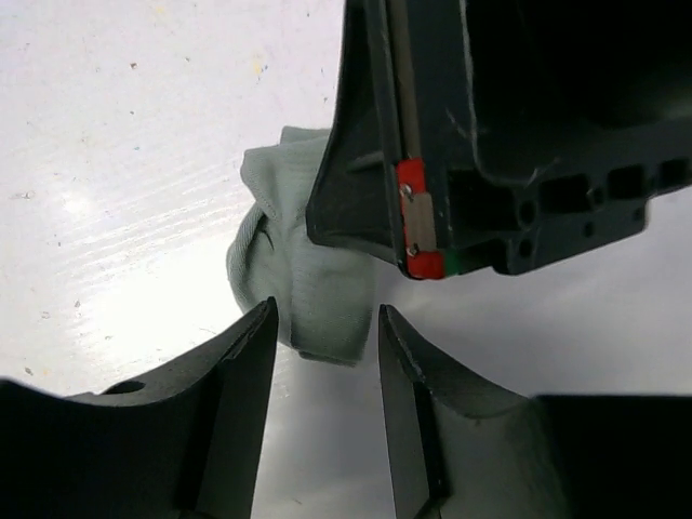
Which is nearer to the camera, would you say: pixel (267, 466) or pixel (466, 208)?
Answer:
Pixel (466, 208).
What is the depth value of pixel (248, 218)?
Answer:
17.0 centimetres.
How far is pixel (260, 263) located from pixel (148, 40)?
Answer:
12.2 centimetres.
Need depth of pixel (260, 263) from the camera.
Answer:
17.0 centimetres.
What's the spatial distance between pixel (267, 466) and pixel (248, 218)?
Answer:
10.1 centimetres.
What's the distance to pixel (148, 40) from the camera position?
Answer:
19.6 centimetres.
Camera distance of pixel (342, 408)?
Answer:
17.5 centimetres.
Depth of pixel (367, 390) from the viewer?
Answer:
17.5 centimetres.
